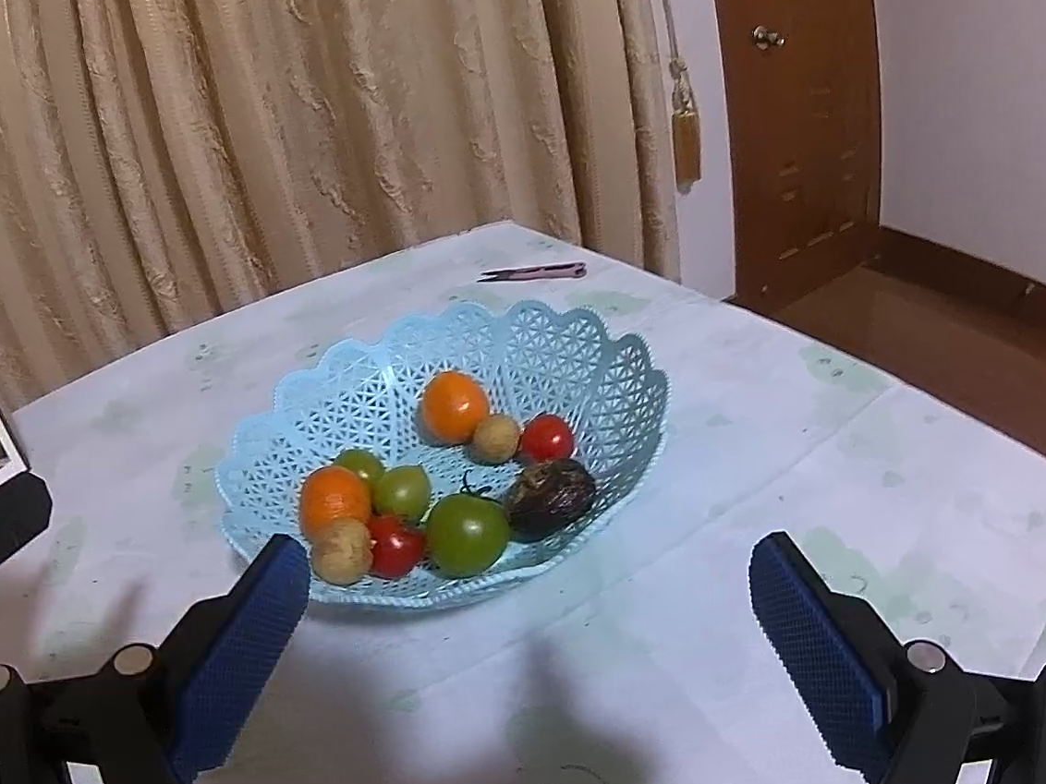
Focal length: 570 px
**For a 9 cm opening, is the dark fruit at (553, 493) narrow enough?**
Yes.

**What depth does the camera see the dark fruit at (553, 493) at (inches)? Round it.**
9 in.

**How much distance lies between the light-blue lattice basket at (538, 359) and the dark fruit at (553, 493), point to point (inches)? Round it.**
roughly 4 in

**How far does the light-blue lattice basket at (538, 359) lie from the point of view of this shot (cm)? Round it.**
About 32 cm.

